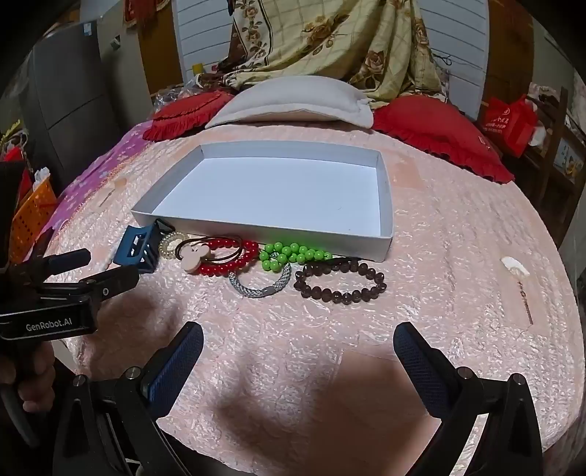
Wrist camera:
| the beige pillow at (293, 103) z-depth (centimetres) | 43.3 |
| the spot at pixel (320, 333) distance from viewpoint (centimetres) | 17.8 |
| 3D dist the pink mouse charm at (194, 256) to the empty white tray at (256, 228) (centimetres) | 7.3 |
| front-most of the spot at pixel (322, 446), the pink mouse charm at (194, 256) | spot at pixel (322, 446) |
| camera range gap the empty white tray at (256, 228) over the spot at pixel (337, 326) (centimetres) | 3.6 |
